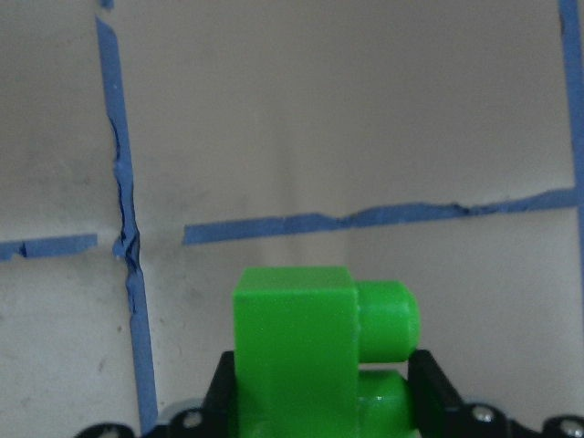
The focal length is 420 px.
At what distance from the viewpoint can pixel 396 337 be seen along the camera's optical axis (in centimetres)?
13.6

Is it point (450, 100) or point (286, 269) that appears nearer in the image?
point (286, 269)

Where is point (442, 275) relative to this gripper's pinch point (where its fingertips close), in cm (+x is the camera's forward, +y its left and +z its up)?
(6.4, -6.7, 2.8)

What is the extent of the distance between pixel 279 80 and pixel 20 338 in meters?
0.196

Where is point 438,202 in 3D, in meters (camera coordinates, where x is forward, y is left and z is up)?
(0.223, -0.076, 0.009)

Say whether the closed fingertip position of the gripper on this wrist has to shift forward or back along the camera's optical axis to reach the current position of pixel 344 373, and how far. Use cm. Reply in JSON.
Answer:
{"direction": "back", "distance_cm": 3.1}

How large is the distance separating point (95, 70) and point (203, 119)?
6.2cm

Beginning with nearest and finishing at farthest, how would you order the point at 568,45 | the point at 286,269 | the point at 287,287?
the point at 287,287 → the point at 286,269 → the point at 568,45

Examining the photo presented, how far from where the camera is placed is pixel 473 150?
222mm

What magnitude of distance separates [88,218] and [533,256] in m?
0.236

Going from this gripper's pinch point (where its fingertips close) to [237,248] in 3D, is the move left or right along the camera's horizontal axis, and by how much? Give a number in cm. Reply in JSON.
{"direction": "left", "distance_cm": 4.2}

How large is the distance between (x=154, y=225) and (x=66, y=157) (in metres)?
0.059

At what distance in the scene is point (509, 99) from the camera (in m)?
0.221

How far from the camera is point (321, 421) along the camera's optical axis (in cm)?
12.9

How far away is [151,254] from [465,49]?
0.197m

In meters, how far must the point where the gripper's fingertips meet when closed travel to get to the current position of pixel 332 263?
0.073

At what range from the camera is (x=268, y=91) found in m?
0.222

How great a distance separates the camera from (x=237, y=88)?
22.2 centimetres

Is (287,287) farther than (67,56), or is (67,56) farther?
(67,56)

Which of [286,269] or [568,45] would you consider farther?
[568,45]

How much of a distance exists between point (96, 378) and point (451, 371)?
190 millimetres

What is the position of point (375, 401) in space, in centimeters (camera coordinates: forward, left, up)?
(13.7, -2.6, -5.9)

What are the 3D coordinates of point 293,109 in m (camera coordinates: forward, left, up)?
(0.222, 0.000, 0.057)

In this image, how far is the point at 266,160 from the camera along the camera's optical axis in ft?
0.732

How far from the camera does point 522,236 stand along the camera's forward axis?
22.3cm

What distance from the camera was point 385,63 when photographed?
8.70 inches

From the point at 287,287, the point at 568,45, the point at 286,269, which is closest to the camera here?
the point at 287,287
